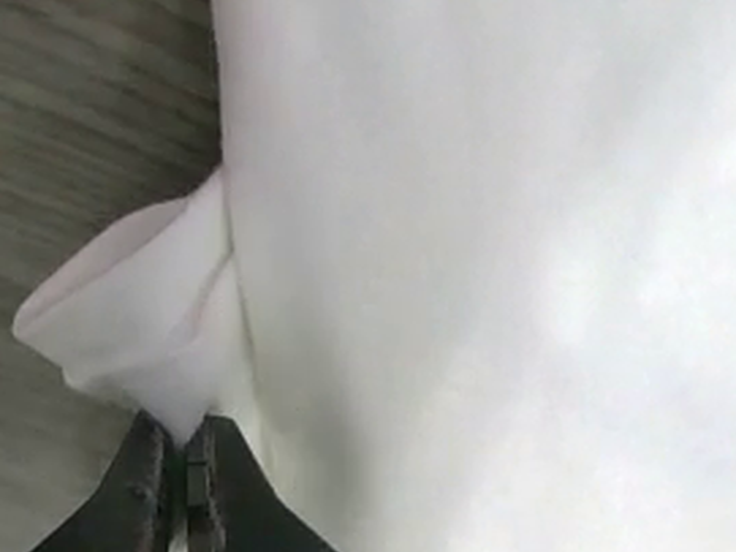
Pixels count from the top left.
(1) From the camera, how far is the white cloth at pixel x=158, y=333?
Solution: 15.2 centimetres
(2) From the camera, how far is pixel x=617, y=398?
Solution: 18.7 centimetres
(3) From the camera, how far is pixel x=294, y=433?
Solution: 17.4 centimetres
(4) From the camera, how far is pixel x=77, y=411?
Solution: 16.5 centimetres
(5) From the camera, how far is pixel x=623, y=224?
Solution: 18.0 centimetres
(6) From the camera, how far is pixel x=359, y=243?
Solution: 16.7 centimetres
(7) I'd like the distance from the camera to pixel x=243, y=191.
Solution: 15.8 centimetres
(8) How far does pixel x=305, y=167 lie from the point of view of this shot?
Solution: 16.1 centimetres
